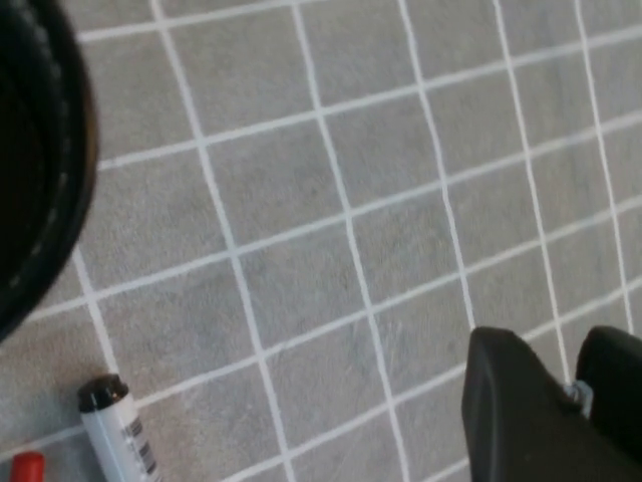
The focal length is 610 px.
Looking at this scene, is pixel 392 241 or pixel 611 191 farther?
pixel 611 191

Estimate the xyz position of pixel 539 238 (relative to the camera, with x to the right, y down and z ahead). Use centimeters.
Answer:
(10.1, -0.5, 27.6)

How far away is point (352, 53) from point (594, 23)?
5.21 inches

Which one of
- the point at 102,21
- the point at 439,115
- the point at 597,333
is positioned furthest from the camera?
the point at 439,115

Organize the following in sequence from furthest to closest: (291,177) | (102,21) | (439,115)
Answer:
(439,115) → (291,177) → (102,21)

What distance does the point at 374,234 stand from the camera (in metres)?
0.238

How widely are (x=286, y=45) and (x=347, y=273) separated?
86 mm

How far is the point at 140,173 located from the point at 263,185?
42 mm

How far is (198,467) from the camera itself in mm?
210

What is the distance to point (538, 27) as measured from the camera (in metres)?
0.270

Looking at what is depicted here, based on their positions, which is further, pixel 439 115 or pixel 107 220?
pixel 439 115

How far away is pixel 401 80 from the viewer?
24.0 cm

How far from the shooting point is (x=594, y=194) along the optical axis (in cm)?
29.0

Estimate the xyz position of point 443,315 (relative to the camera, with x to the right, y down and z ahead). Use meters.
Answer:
(0.054, 0.028, 0.254)

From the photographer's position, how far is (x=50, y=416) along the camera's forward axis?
18.8cm

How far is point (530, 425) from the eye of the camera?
7.7 cm

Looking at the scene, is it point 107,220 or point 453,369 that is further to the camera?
point 453,369

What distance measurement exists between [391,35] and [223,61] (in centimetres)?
7.0

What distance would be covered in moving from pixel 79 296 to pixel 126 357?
2.5 cm

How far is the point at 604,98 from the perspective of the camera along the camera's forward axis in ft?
0.953

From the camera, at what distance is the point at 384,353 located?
0.242 metres

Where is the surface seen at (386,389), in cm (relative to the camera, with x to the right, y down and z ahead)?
(2.9, 5.6, 24.3)

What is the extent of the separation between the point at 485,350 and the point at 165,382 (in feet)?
0.424
